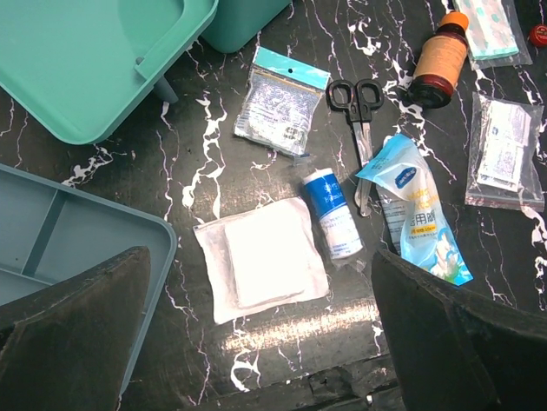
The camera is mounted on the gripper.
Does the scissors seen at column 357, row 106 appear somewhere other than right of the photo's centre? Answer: no
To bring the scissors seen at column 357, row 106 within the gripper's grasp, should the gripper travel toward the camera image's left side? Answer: no
